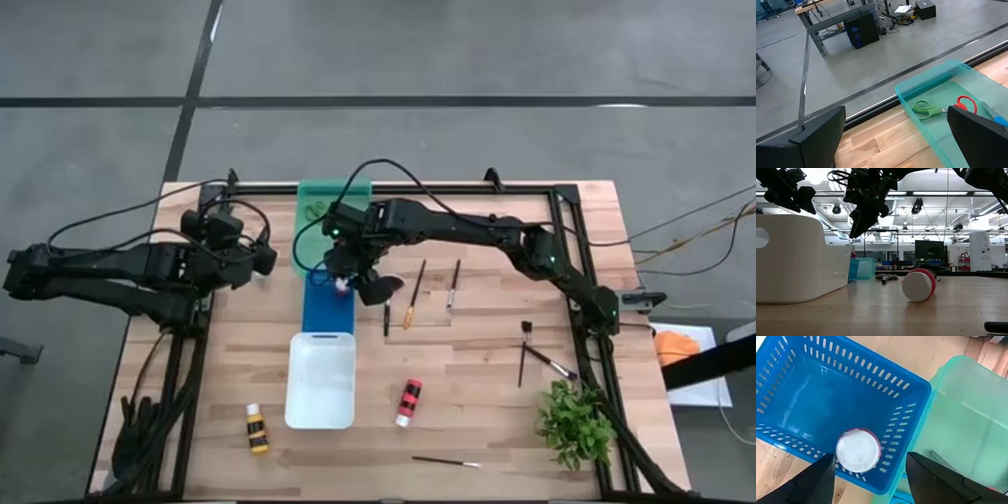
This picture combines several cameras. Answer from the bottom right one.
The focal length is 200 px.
Question: How far do the arm's fingertips sit from the green tray at pixel [981, 411]?
[1] 21.5 centimetres
[2] 43.2 centimetres
Answer: [1]

